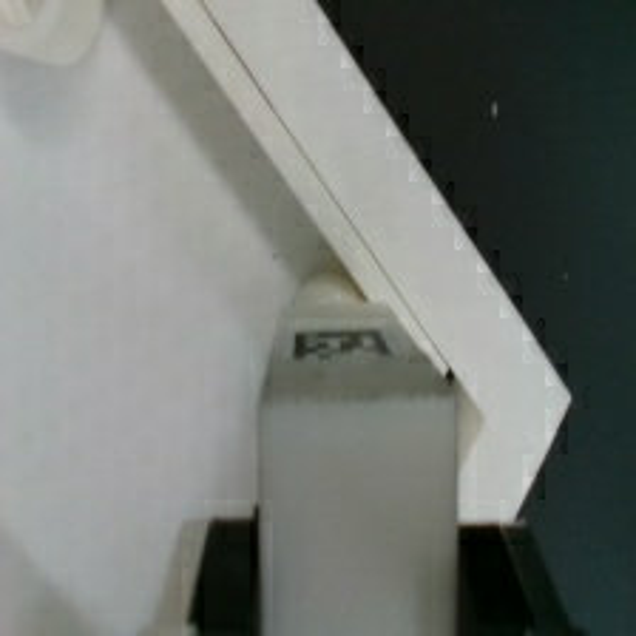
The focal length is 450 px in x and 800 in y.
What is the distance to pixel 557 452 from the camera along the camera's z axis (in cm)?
17.0

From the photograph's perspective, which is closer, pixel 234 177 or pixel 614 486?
pixel 234 177

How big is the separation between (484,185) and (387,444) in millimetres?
112

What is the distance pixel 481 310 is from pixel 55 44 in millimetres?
131

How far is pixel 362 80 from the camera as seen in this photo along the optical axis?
12.5 centimetres

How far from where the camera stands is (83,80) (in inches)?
5.79

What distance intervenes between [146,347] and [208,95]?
0.177 ft

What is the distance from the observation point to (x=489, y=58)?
0.155m

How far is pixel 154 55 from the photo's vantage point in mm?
147

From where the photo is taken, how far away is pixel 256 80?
0.408ft

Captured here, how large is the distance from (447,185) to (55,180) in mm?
133

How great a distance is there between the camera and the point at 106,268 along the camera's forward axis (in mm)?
154

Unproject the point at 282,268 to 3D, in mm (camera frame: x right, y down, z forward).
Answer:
(-14, -9, 156)

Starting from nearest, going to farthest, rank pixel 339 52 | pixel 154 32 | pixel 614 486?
pixel 339 52 → pixel 154 32 → pixel 614 486

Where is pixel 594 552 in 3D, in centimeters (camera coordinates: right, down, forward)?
(10.6, 5.2, 17.5)

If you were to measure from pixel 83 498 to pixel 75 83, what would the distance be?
8.1cm

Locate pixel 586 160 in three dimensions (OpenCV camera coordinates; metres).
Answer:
(0.094, -0.030, 0.160)

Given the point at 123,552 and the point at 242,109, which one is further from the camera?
the point at 123,552

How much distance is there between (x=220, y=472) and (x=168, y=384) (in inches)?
1.00

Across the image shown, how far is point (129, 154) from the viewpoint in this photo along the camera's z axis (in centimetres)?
15.0

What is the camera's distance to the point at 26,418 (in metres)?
0.158

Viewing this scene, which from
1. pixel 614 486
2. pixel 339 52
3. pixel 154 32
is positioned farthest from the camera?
pixel 614 486

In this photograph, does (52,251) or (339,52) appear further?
(52,251)
